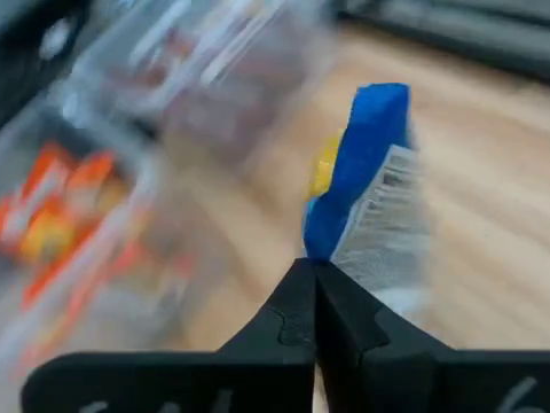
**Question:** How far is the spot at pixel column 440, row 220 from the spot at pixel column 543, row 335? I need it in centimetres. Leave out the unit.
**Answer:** 10.6

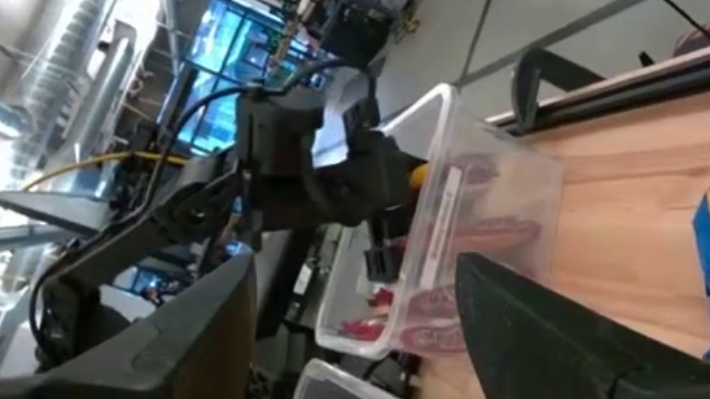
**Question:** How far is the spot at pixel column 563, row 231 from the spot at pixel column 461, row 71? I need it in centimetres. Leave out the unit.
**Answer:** 268.2

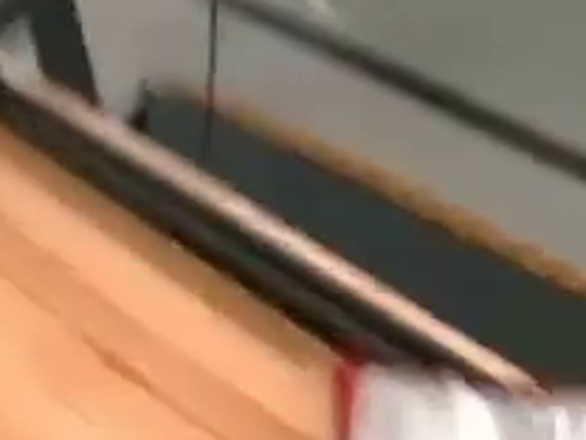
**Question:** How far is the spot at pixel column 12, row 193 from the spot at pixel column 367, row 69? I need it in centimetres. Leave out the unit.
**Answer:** 146.0

